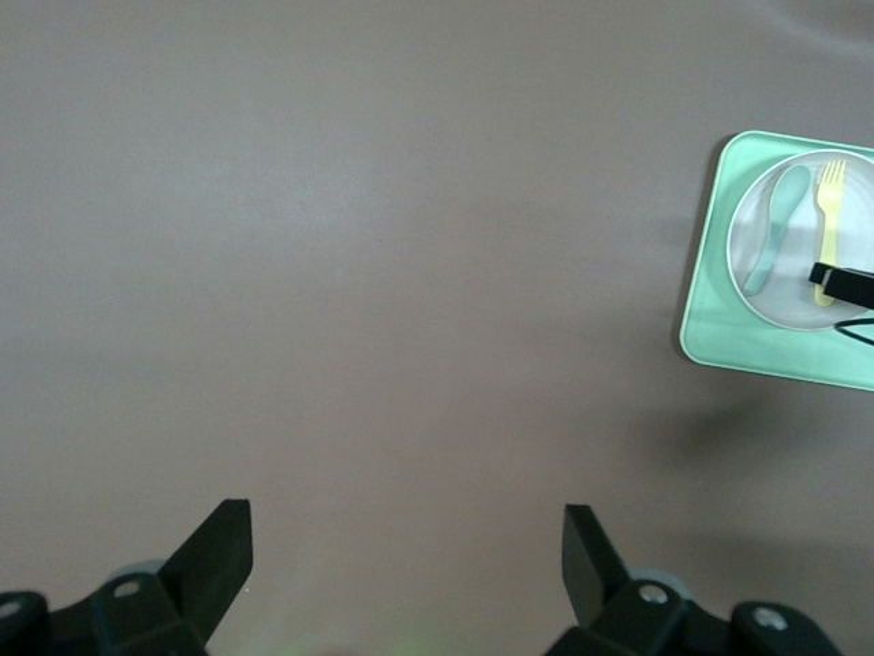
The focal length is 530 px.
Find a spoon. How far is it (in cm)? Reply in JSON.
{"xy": [790, 190], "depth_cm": 58.0}
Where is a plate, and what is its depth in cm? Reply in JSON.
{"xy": [784, 304], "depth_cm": 60.3}
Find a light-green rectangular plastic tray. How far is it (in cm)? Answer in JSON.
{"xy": [720, 334], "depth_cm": 61.8}
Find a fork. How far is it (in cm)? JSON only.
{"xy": [829, 194], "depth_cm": 58.2}
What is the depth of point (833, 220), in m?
0.588
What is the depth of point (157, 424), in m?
0.655
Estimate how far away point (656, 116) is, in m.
0.589
